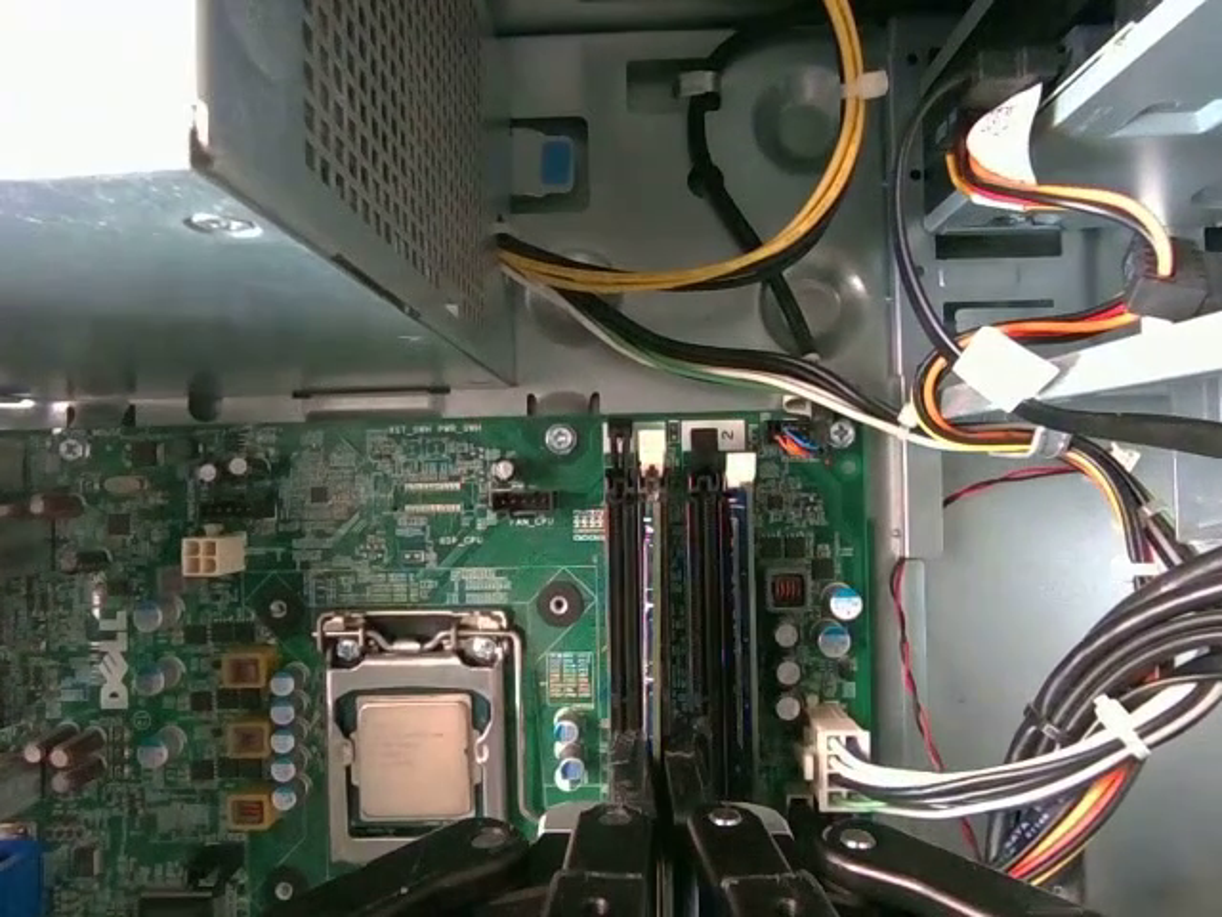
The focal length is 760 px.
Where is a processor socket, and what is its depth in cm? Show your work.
Position in the image: (411, 755)
Edges: (409, 696), (414, 822)
Size in the image = sqrt((414 - 409)^2 + (822 - 696)^2) = 126 px
Actual size: about 3.3 cm
Depth = focal length * actual size / size in the image = 760 * 3.3 / 126 = 19.9 cm
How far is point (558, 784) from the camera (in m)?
0.195
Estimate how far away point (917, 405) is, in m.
0.174
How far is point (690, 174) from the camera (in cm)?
20.8
